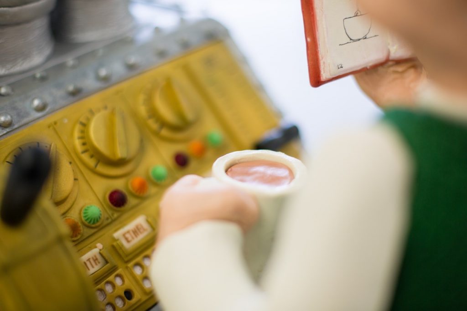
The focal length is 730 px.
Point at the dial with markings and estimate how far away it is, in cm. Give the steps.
Position in the image: (57, 176)
Endpoints: (29, 142), (75, 200)
Apparent span = sqrt((75 - 29)^2 + (200 - 142)^2) = 74 px
Real span ≈ 1.6 cm
Distance = focal length * real span / apparent span = 730 * 1.6 / 74 = 15.8 cm
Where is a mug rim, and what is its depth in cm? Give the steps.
Position in the image: (264, 156)
Endpoints: (212, 166), (305, 176)
Apparent span = sqrt((305 - 212)^2 + (176 - 166)^2) = 94 px
Real span ≈ 1.7 cm
Distance = focal length * real span / apparent span = 730 * 1.7 / 94 = 13.2 cm
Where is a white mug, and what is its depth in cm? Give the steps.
Position in the image: (264, 199)
Endpoints: (258, 278), (260, 150)
Apparent span = sqrt((260 - 258)^2 + (278 - 150)^2) = 128 px
Real span ≈ 2.3 cm
Distance = focal length * real span / apparent span = 730 * 2.3 / 128 = 13.1 cm
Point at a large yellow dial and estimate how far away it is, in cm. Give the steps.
Position in the image: (108, 141)
Endpoints: (90, 110), (127, 173)
Apparent span = sqrt((127 - 90)^2 + (173 - 110)^2) = 73 px
Real span ≈ 1.6 cm
Distance = focal length * real span / apparent span = 730 * 1.6 / 73 = 16.0 cm
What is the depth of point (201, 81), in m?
0.19
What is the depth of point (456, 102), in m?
0.12
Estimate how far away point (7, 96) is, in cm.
16.2
